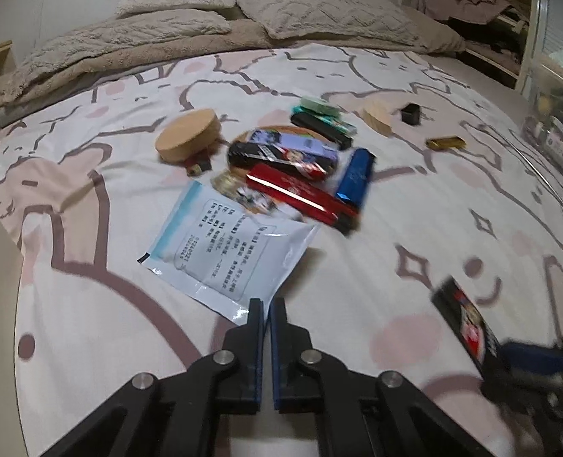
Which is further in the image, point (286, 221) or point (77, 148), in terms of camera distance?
point (77, 148)

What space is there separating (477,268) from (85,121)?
1.703 ft

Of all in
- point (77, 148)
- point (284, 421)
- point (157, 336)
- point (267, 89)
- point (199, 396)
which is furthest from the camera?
point (267, 89)

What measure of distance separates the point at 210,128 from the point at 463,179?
255 millimetres

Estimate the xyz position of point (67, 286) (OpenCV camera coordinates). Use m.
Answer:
(-0.145, 0.038, 0.129)

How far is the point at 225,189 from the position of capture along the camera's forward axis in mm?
188

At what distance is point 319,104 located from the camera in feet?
0.86

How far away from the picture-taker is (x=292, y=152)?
195mm

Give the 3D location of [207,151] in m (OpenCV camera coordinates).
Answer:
(-0.066, -0.070, 0.221)

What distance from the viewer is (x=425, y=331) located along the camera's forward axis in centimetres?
11.9

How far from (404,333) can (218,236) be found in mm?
113

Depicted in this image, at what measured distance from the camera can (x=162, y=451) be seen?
1.51 inches

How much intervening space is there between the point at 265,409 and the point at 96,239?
0.538 feet

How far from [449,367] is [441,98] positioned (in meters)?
0.51

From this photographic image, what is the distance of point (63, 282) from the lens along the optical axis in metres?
0.13

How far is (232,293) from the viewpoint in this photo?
0.13 m

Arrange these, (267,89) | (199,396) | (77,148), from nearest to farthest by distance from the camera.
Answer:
(199,396) < (77,148) < (267,89)

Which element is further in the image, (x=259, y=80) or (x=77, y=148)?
(x=259, y=80)

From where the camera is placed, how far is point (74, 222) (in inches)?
6.60

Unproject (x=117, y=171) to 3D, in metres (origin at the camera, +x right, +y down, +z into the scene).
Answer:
(-0.157, -0.057, 0.211)

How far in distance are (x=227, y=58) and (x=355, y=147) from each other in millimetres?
408

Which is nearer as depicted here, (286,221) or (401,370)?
(401,370)

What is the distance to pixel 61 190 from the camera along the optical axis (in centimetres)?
19.2
